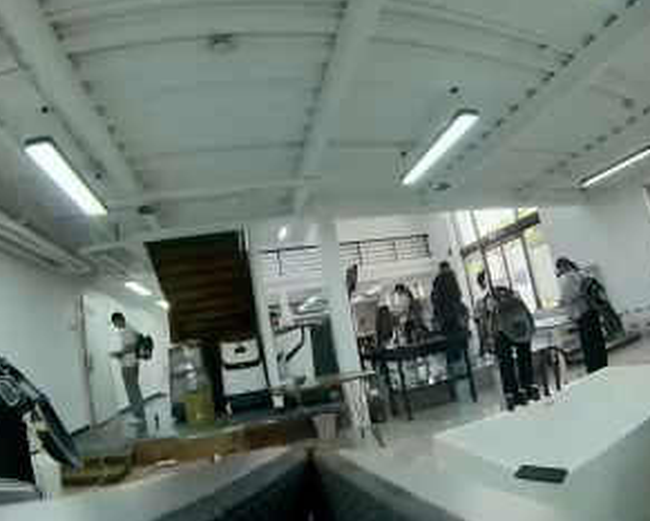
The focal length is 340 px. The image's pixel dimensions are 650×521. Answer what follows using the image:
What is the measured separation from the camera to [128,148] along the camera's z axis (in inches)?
100.49

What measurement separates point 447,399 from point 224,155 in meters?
3.88

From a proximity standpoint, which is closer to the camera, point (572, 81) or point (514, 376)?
point (572, 81)

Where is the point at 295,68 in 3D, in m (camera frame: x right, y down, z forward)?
(-0.190, -1.320, 2.162)

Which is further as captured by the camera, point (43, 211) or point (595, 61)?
point (43, 211)

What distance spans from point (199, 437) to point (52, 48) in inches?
146.80

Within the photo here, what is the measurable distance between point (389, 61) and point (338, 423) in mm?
3695

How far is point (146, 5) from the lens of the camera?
4.689ft

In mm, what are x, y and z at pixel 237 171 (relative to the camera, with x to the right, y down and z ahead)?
(-883, -919, 3350)

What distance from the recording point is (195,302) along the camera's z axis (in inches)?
201.06

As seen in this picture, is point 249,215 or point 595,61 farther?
point 249,215

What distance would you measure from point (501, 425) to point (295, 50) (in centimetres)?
246.4

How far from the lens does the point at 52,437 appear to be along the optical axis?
52.93 inches

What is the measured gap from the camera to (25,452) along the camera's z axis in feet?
4.50

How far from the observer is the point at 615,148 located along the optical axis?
3.81 meters

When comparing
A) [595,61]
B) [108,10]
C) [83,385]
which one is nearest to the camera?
[108,10]

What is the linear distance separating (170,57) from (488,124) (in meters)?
2.96

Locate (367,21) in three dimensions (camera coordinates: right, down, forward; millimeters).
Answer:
(240, -1316, 1661)

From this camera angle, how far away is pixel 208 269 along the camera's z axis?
4888 millimetres

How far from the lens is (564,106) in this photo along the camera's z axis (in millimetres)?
2942

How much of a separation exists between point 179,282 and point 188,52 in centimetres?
362.5

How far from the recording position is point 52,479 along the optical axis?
6.724 ft

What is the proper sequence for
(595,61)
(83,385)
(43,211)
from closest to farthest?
(595,61) < (43,211) < (83,385)
